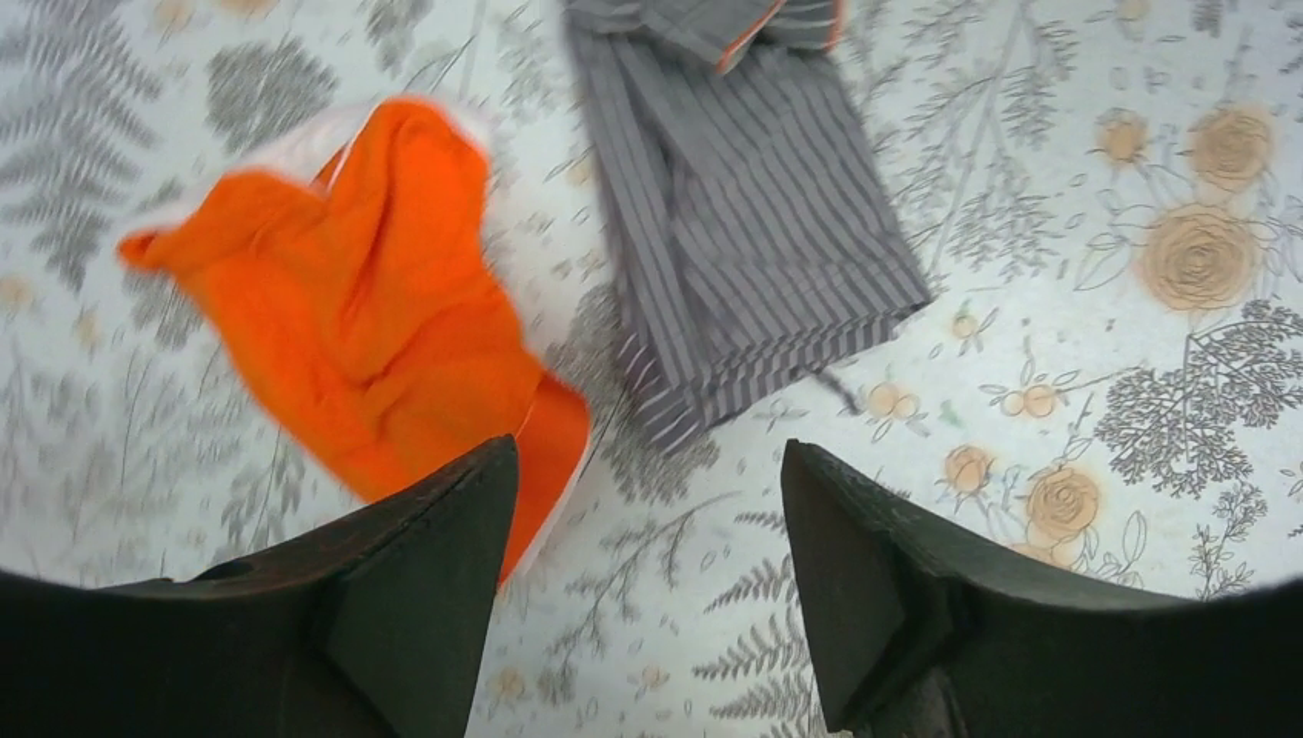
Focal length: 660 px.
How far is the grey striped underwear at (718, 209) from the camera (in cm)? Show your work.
Actual span: about 11.1 cm
Opposite edges: (608, 227), (880, 185)
Span in the image = sqrt((880 - 608)^2 + (227 - 185)^2) = 275 px
Distance from the camera = focal length * actual span / span in the image = 660 * 11.1 / 275 = 26.6 cm
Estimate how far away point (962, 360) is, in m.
0.264
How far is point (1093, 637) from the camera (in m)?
0.045
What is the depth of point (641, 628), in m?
0.289
